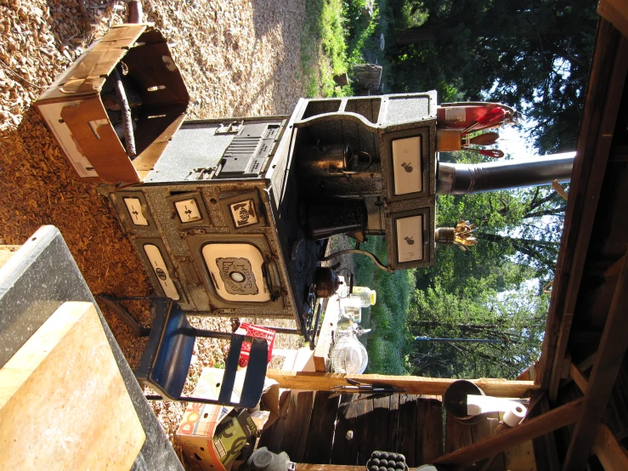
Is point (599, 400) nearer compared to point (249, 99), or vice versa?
point (599, 400)

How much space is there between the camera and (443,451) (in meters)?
3.68

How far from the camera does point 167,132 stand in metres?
3.96

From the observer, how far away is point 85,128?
321 cm

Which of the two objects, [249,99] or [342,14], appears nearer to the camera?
[249,99]

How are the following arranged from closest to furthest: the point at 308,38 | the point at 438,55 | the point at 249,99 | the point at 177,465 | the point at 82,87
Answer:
the point at 177,465, the point at 82,87, the point at 249,99, the point at 308,38, the point at 438,55

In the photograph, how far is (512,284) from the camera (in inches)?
731

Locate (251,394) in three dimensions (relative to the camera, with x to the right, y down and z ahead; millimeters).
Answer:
(-509, 1284, 3715)

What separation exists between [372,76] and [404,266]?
31.8 feet

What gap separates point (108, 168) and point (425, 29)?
14640 millimetres

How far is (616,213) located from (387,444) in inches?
98.4

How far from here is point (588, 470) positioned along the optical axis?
292cm

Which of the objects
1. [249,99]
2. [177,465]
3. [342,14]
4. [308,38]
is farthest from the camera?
[342,14]

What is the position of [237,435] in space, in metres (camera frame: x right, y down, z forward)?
(-0.66, 1.74, 3.99)

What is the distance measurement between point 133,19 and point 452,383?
14.2ft

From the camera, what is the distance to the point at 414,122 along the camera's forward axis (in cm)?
335

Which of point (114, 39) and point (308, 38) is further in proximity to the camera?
point (308, 38)

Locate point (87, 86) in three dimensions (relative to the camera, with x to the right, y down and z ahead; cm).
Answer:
(-154, -101, 312)

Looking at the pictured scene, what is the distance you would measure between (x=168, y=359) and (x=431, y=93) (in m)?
3.09

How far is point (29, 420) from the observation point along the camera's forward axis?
4.75 ft

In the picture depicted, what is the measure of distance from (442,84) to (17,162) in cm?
1473

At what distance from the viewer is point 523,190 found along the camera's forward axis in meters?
17.0

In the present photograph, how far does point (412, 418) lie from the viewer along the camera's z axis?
3920 millimetres
